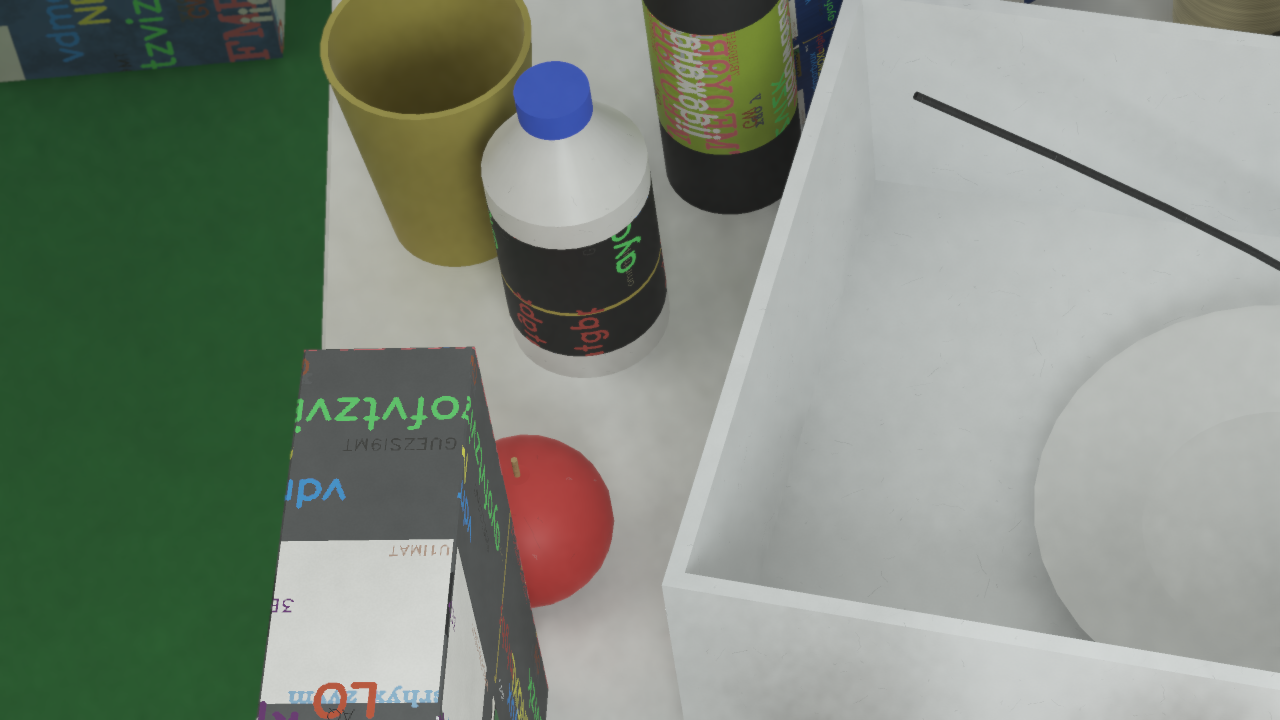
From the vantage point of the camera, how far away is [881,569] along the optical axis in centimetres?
151.9

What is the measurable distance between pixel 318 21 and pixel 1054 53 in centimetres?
143.8

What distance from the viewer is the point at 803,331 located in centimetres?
153.5

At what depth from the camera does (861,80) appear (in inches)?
61.97

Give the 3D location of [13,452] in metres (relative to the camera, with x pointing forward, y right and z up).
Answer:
(2.695, -0.441, -0.065)

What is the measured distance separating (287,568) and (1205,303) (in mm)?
475

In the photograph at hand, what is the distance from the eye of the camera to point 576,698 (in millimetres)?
1500

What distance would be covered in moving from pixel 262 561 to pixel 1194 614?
122.6cm

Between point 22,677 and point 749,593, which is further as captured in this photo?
point 22,677

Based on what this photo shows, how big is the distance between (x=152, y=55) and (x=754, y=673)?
61.58 inches

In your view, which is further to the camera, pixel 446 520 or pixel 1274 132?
pixel 1274 132

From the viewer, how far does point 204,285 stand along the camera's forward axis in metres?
2.770

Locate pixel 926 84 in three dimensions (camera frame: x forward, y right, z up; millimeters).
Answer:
(1581, 118, 114)

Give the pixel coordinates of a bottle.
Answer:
[575, 227]

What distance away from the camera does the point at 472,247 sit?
1626mm

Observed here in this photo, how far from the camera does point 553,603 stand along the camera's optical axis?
151.2cm

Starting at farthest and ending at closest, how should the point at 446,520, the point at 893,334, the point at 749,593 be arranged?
the point at 893,334 > the point at 749,593 > the point at 446,520

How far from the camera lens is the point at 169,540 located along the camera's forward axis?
263.6 cm
